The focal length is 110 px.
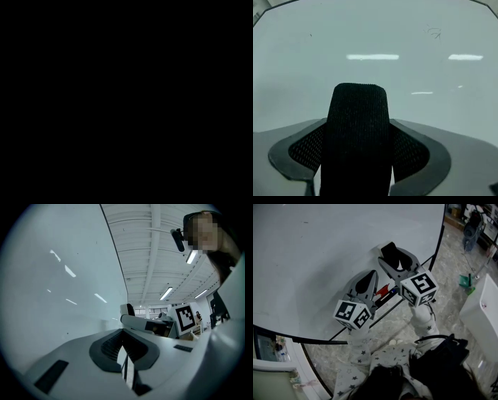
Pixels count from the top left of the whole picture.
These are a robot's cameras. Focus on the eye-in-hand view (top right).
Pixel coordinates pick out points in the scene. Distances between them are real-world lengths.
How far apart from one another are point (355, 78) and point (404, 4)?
0.278 m

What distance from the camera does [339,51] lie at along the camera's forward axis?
209mm

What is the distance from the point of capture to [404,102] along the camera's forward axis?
7.53 inches

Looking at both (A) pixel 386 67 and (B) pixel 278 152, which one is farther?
(A) pixel 386 67

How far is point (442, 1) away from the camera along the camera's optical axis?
25.6cm

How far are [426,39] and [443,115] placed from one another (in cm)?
16.5

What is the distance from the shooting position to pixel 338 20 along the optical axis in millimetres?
226

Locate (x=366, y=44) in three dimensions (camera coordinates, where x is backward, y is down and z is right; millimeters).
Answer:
(-212, -116, -17)

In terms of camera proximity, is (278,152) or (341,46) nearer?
(278,152)

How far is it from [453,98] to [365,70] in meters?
0.177

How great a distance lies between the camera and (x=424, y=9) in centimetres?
24.1

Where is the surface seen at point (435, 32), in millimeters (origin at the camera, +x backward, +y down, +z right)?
(-223, -153, 159)

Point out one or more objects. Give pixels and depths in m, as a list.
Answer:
- whiteboard (379,40): 0.213 m

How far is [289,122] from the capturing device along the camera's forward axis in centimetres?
18.0

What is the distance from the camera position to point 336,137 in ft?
0.297

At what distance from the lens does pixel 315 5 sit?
0.240 meters

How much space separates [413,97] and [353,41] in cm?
17.2

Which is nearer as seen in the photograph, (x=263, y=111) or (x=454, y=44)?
(x=263, y=111)
